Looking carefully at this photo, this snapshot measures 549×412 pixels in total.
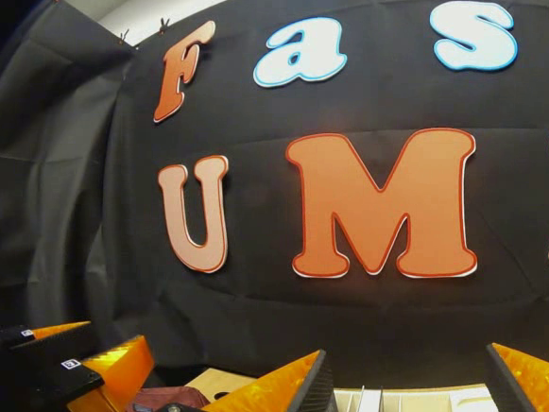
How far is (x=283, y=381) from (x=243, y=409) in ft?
0.098

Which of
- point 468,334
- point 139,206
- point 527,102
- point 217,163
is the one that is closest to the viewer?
point 527,102

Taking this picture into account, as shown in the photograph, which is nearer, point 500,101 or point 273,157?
point 500,101

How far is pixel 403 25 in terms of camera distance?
0.515 meters

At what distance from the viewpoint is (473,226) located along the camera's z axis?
0.445 m

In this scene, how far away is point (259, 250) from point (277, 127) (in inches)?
11.56

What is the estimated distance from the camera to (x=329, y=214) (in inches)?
22.27

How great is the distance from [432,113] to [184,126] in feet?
1.956

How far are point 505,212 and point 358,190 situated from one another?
0.271m

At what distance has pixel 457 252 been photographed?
45.8 cm

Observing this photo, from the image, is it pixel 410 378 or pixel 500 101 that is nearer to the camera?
pixel 500 101

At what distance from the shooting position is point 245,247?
0.668 m

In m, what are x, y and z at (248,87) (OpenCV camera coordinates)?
(-0.080, -0.305, 0.672)

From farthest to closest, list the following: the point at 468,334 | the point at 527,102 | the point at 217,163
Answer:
the point at 217,163 > the point at 468,334 > the point at 527,102

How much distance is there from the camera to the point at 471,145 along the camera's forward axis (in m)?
0.440

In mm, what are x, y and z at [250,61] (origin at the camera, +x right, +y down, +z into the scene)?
(-90, -390, 682)

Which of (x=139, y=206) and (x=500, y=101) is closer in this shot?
(x=500, y=101)

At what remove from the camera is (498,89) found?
42.0 cm

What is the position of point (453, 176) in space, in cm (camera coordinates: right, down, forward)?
(29.9, -6.2, 45.5)

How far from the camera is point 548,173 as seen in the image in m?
0.376

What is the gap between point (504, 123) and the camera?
0.417 m

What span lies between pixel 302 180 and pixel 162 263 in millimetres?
519

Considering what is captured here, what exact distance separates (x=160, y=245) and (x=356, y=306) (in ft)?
1.880
